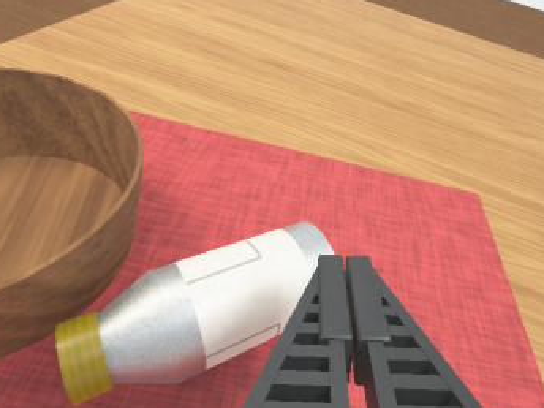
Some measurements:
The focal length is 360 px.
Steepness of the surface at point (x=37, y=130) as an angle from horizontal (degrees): 80°
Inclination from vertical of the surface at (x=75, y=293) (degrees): 10°
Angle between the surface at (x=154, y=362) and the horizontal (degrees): 63°
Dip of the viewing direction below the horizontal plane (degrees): 47°
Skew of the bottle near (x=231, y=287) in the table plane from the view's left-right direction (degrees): 26°
